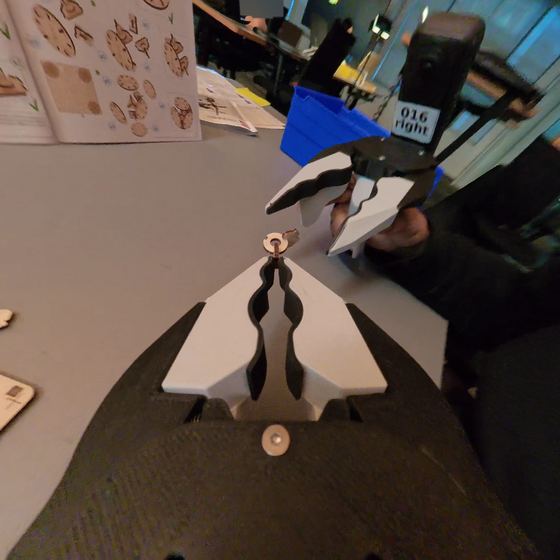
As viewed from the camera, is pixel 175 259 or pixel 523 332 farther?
pixel 523 332

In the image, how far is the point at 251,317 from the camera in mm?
88

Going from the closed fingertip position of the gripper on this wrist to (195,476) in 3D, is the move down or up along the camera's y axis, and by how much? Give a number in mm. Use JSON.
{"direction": "down", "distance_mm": 52}

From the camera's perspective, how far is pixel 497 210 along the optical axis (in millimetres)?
1788

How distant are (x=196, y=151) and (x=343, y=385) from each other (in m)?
0.372

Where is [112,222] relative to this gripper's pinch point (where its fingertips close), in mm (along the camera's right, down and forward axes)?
(-145, -35, 50)

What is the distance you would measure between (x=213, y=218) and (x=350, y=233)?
6.33 inches

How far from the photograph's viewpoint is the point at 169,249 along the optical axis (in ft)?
0.688

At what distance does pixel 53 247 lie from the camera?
16.9 cm

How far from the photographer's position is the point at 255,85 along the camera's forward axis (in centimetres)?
304.5

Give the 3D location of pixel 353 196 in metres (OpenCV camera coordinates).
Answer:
(0.074, -0.084, 0.236)

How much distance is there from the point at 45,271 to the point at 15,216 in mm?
57

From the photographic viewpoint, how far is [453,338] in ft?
1.166

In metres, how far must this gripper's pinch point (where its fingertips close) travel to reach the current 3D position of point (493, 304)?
0.308

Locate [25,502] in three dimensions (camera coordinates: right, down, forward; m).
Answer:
(-0.105, 0.093, 0.097)

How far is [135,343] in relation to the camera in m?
0.152

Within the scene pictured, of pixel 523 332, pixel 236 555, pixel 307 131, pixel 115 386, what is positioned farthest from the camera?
pixel 307 131

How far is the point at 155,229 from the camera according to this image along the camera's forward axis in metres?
0.218

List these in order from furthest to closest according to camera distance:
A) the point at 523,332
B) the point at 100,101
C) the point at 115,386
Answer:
1. the point at 523,332
2. the point at 100,101
3. the point at 115,386

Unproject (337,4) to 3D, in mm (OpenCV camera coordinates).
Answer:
(1063, -5140, 4379)

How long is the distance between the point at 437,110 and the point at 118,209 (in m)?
0.288

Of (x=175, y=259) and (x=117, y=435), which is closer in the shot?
(x=117, y=435)

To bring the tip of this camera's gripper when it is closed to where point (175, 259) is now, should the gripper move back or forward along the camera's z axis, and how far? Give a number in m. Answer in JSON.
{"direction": "forward", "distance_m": 0.053}

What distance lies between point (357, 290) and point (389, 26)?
4.174 meters

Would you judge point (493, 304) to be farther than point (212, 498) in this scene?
Yes

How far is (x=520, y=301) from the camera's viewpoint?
0.939 feet

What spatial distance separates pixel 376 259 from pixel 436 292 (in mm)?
87
